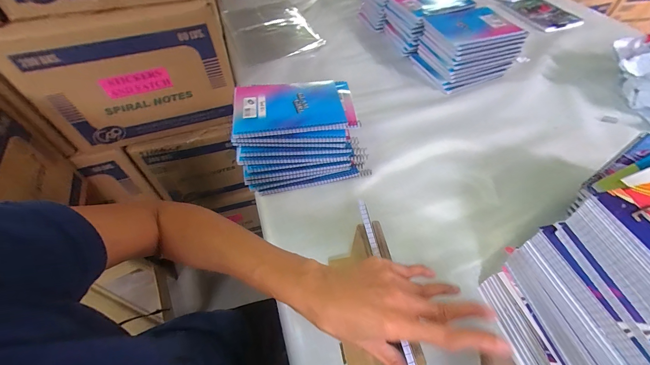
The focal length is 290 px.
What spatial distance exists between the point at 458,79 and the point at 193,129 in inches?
28.12

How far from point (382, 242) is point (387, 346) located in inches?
5.01

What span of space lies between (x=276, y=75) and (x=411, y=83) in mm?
403

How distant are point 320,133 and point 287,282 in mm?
301

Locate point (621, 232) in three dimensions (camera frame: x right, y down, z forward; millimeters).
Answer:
(254, 43, 246)

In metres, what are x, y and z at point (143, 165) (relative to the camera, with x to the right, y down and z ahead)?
(-0.518, -0.050, 0.821)

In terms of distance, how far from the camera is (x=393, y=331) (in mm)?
232

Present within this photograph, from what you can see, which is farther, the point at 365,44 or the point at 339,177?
the point at 365,44

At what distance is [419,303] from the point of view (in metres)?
0.248

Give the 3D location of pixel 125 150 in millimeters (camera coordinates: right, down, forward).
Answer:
(-534, -85, 768)

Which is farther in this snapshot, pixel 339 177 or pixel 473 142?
pixel 473 142

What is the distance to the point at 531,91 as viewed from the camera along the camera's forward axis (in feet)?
2.444

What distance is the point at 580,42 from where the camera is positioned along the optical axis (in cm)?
90.8

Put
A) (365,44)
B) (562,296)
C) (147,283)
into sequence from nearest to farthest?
(562,296), (365,44), (147,283)

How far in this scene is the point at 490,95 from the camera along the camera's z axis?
0.737 m

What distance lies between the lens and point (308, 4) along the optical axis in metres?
1.129

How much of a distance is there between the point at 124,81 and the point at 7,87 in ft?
0.685

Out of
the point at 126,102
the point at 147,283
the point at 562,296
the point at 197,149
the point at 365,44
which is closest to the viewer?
the point at 562,296

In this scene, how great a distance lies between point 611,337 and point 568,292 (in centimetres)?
4.6

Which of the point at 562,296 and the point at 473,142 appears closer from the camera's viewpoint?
the point at 562,296

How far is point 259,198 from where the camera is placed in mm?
542

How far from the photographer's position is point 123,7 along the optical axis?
1.762 feet

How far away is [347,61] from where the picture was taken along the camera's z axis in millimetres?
868
